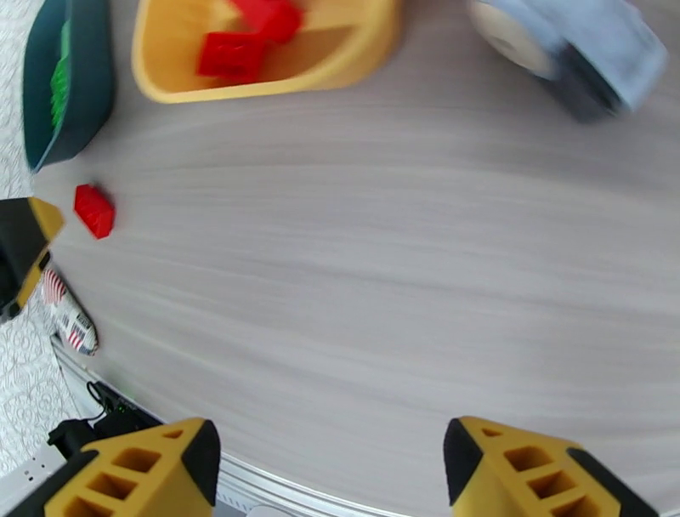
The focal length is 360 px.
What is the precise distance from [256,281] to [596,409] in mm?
264

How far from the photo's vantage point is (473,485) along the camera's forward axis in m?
0.069

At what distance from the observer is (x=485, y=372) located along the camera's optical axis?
0.673 feet

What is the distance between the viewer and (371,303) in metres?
0.224

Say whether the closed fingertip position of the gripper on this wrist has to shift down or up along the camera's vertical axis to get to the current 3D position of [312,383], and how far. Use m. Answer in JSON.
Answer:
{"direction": "down", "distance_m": 0.042}

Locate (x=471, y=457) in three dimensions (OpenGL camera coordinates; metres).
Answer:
(0.032, -0.047, -0.072)

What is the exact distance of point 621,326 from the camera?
0.160 metres

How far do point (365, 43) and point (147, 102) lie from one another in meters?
0.229

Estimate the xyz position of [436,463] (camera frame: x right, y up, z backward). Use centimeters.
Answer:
(7.8, -15.7, -23.9)

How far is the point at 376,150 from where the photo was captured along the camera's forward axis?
19.6 cm

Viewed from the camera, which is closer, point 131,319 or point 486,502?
point 486,502

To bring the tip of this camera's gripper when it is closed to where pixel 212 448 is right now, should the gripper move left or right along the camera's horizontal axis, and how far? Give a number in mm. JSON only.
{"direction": "left", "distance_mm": 38}

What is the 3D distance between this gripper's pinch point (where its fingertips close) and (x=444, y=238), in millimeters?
135

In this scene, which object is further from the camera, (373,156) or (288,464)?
(288,464)

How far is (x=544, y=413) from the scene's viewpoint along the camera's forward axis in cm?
19.5

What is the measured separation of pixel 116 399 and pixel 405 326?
450 millimetres

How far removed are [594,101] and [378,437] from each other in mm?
261

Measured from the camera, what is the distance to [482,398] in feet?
0.690

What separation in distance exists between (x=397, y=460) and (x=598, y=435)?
0.164 metres

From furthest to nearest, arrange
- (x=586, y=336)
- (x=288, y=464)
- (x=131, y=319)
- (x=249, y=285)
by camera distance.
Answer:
1. (x=131, y=319)
2. (x=288, y=464)
3. (x=249, y=285)
4. (x=586, y=336)

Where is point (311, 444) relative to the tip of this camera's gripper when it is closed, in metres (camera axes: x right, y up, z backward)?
(-0.025, -0.108, -0.193)

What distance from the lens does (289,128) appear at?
0.697ft

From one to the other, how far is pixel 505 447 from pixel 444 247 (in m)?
0.139

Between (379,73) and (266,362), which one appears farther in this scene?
(266,362)

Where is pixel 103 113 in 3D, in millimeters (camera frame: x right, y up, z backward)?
(-229, 146, -266)

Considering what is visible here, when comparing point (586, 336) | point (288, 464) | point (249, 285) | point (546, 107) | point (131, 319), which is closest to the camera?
point (546, 107)

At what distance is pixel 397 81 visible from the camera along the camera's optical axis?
17.9 centimetres
